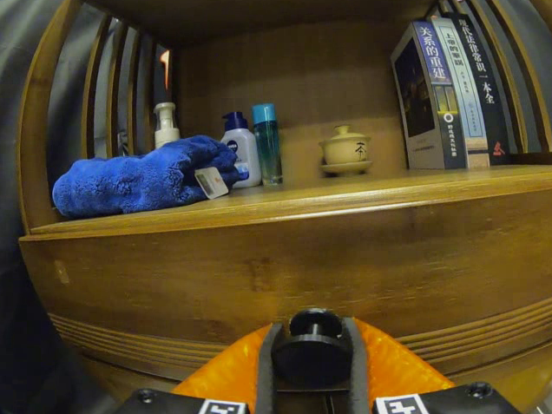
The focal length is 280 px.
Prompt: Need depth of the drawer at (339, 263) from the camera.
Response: ~0.151 m

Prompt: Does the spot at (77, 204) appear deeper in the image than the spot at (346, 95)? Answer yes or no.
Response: No

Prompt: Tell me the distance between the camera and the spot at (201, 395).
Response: ~0.076 m

